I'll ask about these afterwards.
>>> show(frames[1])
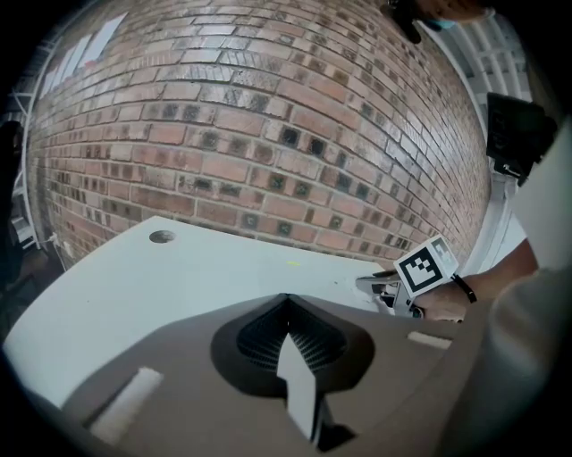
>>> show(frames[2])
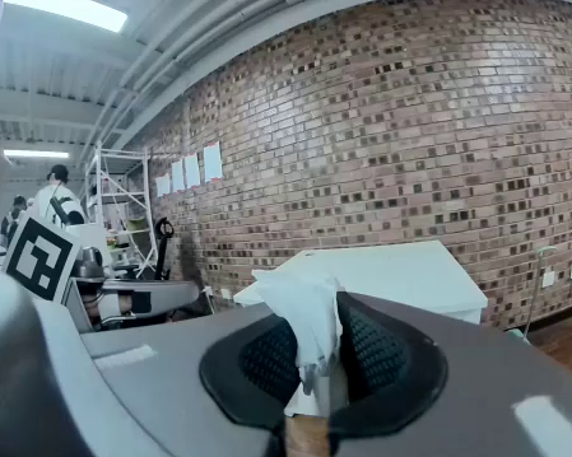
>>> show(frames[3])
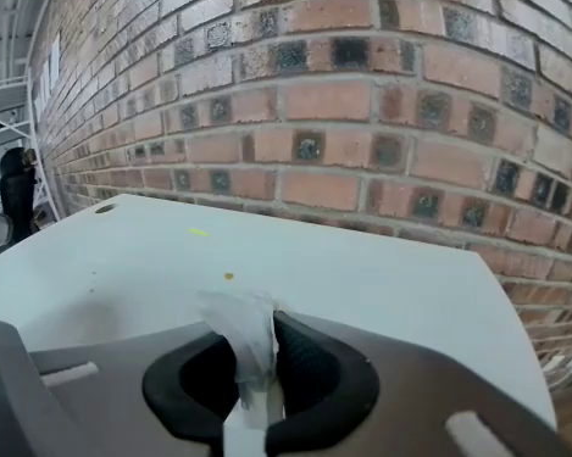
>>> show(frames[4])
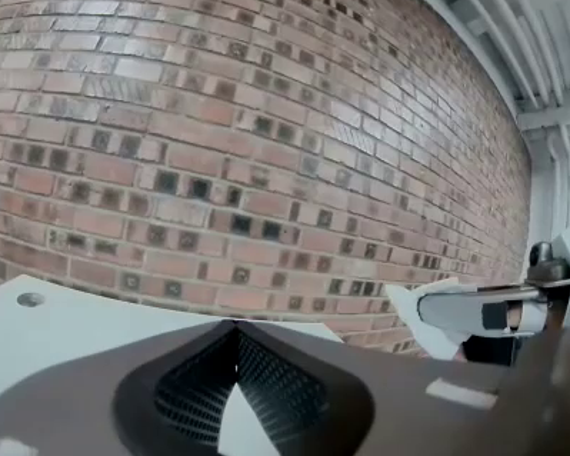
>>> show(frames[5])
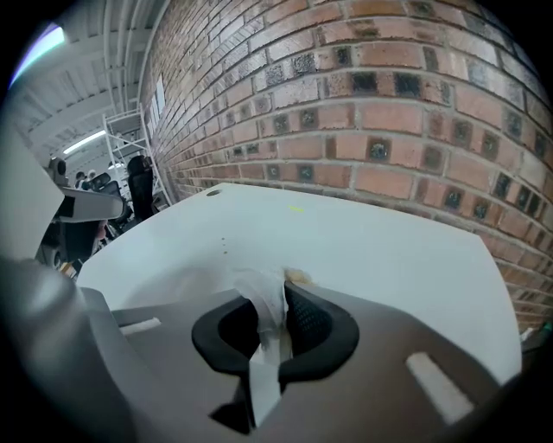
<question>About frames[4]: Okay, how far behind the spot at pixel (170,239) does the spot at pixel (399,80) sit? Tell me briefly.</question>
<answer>About 0.25m.</answer>
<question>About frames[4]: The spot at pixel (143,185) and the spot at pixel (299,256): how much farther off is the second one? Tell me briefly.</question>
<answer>0.18m more distance.</answer>
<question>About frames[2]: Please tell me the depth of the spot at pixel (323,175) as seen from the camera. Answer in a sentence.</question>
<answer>It's 1.09m away.</answer>
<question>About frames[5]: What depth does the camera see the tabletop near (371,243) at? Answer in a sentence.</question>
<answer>That's 0.16m.</answer>
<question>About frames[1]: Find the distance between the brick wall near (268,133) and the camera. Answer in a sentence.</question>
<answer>That's 0.29m.</answer>
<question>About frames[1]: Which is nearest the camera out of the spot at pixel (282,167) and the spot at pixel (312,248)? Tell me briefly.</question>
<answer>Should be the spot at pixel (282,167).</answer>
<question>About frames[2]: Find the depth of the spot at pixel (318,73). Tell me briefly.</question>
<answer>Maybe 0.98m.</answer>
